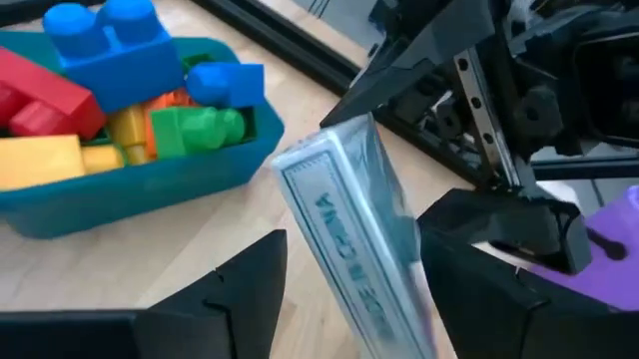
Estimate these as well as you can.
Projected onto the approach axis, the distance from the fingertips to the small blue plastic brick @ <118, 58> comes to 108 millimeters.
In this image, the small blue plastic brick @ <118, 58> sits on the gripper's left.
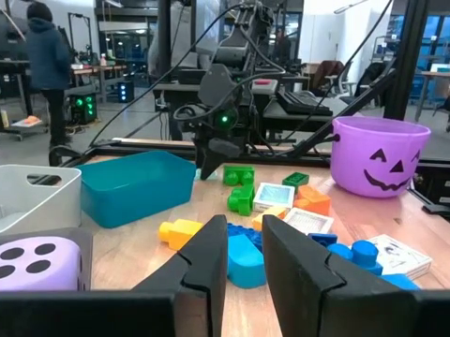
Projected onto the approach axis, the distance from the fingertips to the purple die comes to 107 millimeters.
In this image, the purple die sits on the gripper's left.
